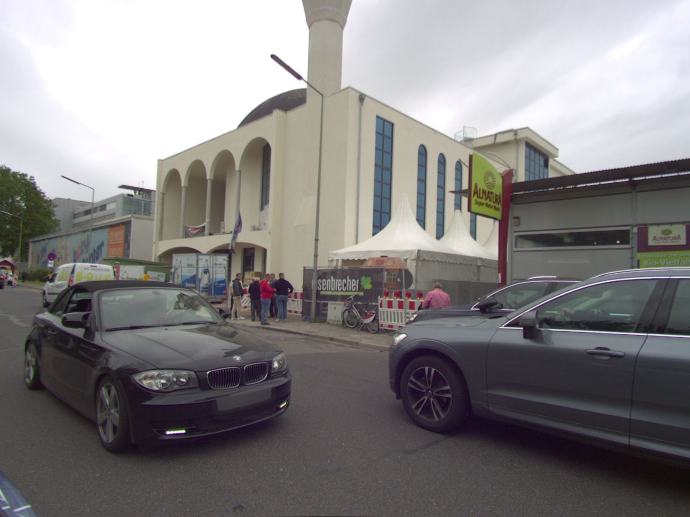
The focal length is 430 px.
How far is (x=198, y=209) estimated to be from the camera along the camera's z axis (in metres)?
41.1

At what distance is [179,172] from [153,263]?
8458mm

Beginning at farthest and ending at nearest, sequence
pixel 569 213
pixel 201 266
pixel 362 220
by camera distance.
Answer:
pixel 362 220 → pixel 201 266 → pixel 569 213

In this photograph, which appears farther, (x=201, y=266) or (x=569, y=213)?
(x=201, y=266)

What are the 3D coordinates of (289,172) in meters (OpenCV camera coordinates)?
(-3.46, -5.19, 26.46)

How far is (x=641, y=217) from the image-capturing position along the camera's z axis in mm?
13493

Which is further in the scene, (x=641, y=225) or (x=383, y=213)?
(x=383, y=213)

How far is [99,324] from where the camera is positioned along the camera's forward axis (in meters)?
5.12

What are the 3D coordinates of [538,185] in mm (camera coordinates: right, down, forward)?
(6555, -2390, 14857)

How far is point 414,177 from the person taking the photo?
27709 millimetres

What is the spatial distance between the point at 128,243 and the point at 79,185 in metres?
10.0

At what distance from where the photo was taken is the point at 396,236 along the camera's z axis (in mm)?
19284

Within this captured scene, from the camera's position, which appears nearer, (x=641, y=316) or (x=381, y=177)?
(x=641, y=316)

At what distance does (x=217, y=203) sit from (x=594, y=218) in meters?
35.4

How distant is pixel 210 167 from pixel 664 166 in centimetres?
2798

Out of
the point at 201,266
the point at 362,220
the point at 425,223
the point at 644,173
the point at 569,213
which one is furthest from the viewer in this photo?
the point at 425,223

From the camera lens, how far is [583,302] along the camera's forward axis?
3.67 metres

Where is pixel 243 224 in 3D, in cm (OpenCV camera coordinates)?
(-763, -247, 3188)

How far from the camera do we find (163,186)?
38.3m

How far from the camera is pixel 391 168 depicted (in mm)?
26096

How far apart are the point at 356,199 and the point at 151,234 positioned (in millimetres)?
28446

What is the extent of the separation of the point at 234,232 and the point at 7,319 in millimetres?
17472

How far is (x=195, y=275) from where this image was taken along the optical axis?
67.5 ft
